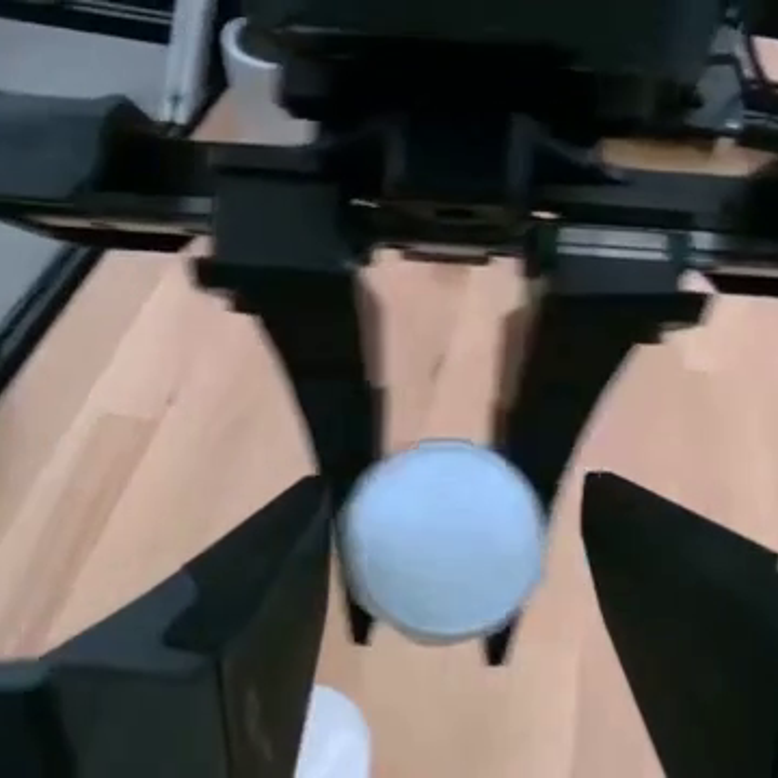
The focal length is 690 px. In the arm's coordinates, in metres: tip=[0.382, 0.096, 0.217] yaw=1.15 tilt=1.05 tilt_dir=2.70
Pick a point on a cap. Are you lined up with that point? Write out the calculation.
Cap: at (441, 539)
Where the gripper would land if it went straight down: (467, 501)
Error right in the image: about -0.005 m
Error up in the image: about -0.012 m
Image right, in the arm's axes = (cos(yaw), sin(yaw)) = (cos(1.15), sin(1.15)) = (0.408, 0.913)
Image up, in the arm's axes = (-sin(yaw), cos(yaw)) = (-0.913, 0.408)
Move = error right * image right + error up * image up = -0.005 * (0.408, 0.913) + (-0.012) * (-0.913, 0.408) = (0.009, -0.009) m
Goal = tip + move = (0.382, 0.096) + (0.009, -0.009) = (0.391, 0.087) m
Distance to move = sqrt(0.009^2 + (-0.009)^2) = 0.013 m
Lined up (within 0.02 m)? 0.013 < 0.02, so yes
